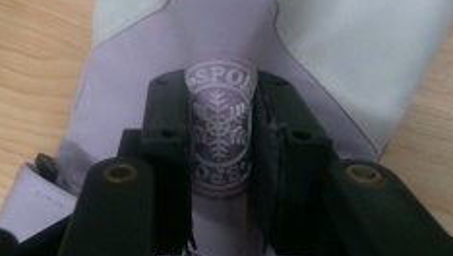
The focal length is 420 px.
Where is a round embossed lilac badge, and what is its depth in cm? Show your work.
Pixel: (219, 78)
Edge pixels: (221, 59), (221, 194)
Apparent size = 194 - 59 = 135 px
Actual size ~ 2.8 cm
Depth = focal length * actual size / apparent size = 420 * 2.8 / 135 = 8.7 cm
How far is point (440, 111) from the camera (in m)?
0.168
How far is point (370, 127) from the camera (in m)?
0.117
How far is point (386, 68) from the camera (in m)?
0.113
